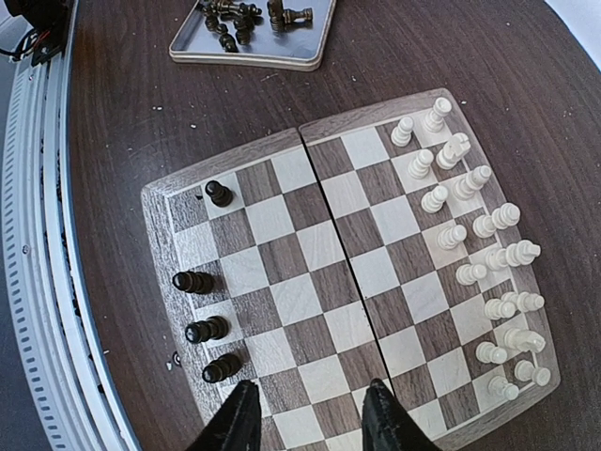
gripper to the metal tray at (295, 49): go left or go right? left
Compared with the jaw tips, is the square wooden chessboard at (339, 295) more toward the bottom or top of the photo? top
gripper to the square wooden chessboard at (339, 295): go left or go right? right
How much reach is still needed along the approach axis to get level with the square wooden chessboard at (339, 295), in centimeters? 11.7 centimeters
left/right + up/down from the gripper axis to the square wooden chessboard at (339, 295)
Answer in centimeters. 2.2 centimeters to the right / 4.6 centimeters down
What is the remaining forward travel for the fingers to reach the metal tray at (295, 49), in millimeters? 281 millimeters
